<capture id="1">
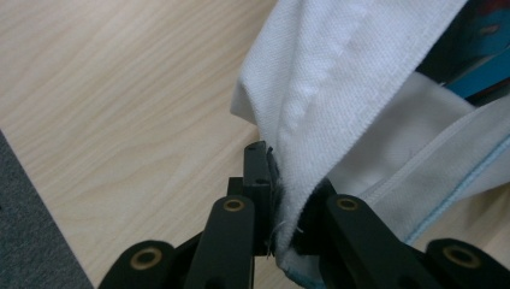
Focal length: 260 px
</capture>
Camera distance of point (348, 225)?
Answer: About 2.5 inches.
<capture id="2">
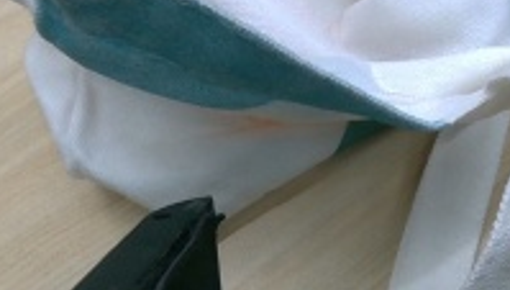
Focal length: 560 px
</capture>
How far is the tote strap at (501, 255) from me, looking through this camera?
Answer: I'd estimate 4.2 inches.
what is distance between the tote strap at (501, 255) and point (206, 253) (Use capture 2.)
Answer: ~2.4 inches
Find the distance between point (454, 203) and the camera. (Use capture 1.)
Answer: Its depth is about 6.3 inches.
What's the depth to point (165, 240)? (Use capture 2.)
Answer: It's 3.4 inches away.
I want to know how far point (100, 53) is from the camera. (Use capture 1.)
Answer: 7.5 inches.
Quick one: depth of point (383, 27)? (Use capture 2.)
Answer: Its depth is about 6.3 inches.
